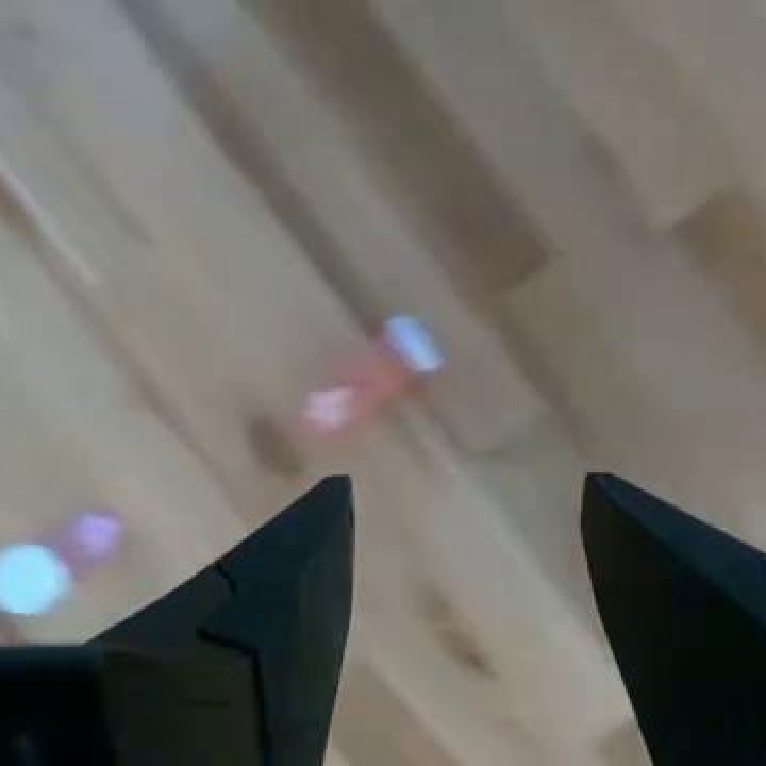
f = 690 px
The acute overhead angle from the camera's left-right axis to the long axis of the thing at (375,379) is 42 deg.
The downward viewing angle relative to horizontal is 82 deg.
